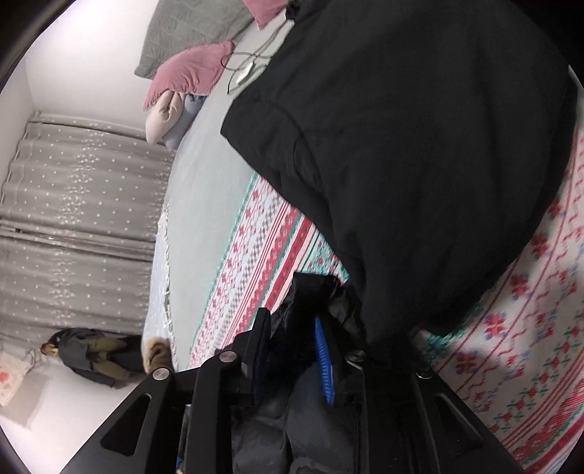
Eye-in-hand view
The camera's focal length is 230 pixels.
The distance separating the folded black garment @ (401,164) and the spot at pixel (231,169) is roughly 39.5 cm.
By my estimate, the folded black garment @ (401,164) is 6.2 cm from the camera.
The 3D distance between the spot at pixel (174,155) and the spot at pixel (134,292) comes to 154.8 cm.
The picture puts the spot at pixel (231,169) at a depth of 40.0 cm.
